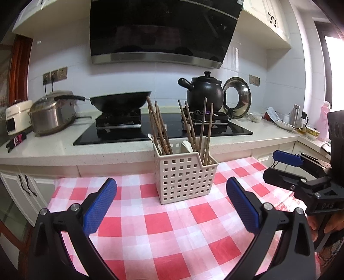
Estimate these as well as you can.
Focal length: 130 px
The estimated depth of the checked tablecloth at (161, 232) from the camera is 23.7 cm.
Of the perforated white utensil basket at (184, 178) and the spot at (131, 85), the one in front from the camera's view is the perforated white utensil basket at (184, 178).
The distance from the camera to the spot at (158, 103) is 93.7 cm.
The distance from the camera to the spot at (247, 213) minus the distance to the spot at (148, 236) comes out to -15.9 cm.
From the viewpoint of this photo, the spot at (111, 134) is 48.6 cm away.
